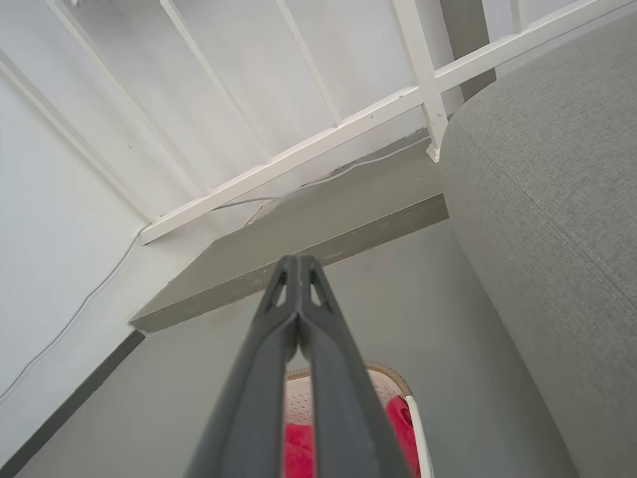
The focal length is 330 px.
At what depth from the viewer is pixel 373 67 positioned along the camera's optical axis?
0.898m

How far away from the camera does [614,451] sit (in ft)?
0.677

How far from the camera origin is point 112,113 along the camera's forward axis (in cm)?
80.4

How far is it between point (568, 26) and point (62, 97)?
110.9 centimetres

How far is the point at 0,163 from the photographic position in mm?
667

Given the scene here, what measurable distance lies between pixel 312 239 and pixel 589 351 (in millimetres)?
622

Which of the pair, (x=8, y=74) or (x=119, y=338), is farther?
(x=119, y=338)

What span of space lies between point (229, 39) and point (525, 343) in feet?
2.991

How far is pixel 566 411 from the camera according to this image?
0.866 feet

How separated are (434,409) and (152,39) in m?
1.034

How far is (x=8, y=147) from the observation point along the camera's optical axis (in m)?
0.673

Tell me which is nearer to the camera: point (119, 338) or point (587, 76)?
point (587, 76)

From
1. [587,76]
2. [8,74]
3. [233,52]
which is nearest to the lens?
[587,76]

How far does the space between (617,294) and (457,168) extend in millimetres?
235

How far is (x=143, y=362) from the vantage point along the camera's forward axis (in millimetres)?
884

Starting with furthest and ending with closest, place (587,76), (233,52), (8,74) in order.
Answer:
(233,52), (8,74), (587,76)

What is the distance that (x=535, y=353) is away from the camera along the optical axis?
30.0 centimetres

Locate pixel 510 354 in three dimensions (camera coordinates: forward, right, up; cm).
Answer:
(49.1, 27.7, -16.7)

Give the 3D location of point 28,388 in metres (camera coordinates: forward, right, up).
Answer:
(0.786, -0.783, -0.405)

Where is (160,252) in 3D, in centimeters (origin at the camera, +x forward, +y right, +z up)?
(96.2, -48.5, -4.2)

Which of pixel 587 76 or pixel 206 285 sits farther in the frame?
pixel 206 285

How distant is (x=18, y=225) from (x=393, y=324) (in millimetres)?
894

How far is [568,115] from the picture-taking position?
0.293 meters
